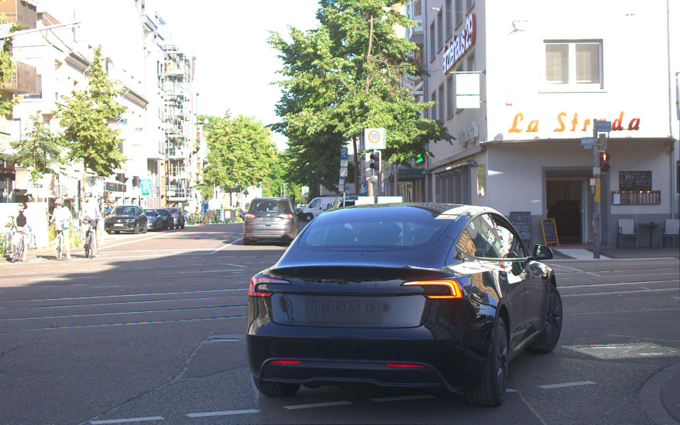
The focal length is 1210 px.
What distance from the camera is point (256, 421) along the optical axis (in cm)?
814

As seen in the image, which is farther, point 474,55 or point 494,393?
point 474,55

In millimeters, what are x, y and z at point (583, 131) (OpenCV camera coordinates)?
(7435, -2304, 36775)

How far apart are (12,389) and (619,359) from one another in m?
5.38

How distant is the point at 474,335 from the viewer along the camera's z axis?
7.96 metres

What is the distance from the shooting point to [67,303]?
56.8 ft

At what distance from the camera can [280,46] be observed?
1585 inches

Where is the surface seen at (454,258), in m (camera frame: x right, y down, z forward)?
(0.80, 0.34, 8.27)

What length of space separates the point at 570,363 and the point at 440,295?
352cm

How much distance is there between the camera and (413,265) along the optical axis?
7.93m

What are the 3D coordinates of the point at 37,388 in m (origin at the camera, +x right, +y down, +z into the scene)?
(-2.31, 1.38, 9.36)

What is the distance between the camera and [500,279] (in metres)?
7.96

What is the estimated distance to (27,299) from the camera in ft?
58.9

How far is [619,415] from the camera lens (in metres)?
8.35

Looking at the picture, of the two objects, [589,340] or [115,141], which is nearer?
[589,340]

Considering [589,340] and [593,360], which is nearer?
[593,360]

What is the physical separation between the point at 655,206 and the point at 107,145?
28088mm

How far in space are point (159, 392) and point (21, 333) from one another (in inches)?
165

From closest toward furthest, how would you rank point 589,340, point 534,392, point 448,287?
point 448,287 → point 534,392 → point 589,340

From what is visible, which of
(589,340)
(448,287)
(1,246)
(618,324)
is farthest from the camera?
(1,246)

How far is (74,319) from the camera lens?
14933mm

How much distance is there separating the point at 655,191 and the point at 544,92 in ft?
14.6

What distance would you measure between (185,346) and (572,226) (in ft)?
112
